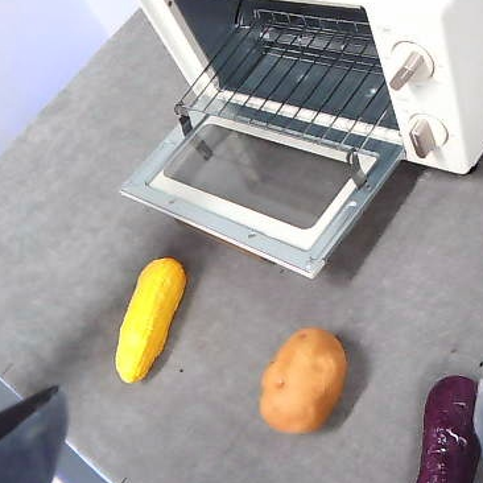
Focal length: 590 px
how far forward along the approach axis is the cream oven at x=428, y=49 relative to the finger tips
Use cm.
35.9 centimetres
Is the target, the glossy purple eggplant at x=444, y=478, left or right of where the fingers are?
right
Shift needed to aim at the cream oven at x=428, y=49, excluding any forward motion in cm?
right by 11.0 centimetres, then up by 7.6 centimetres
Forward gap along the gripper's axis between gripper tips and the glossy purple eggplant at x=444, y=478 in cm?
21.9 centimetres
